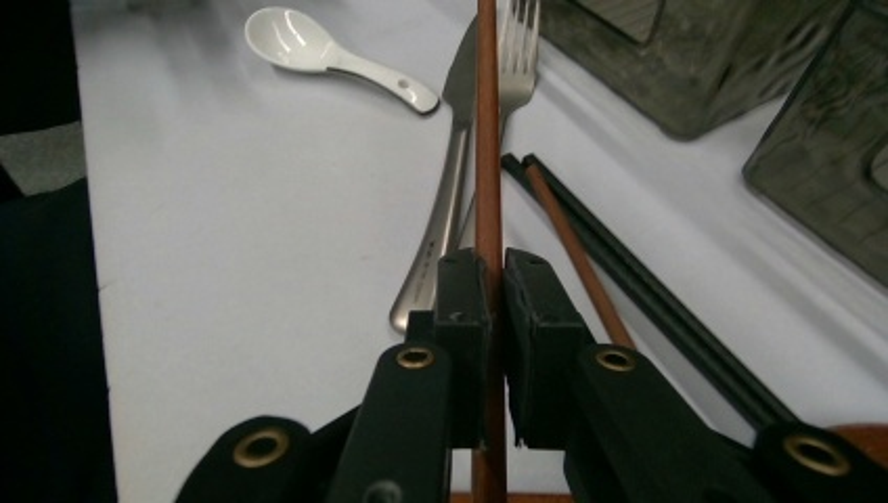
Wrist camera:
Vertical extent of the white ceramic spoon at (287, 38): 2.0 centimeters
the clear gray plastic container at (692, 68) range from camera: 18.6 centimeters
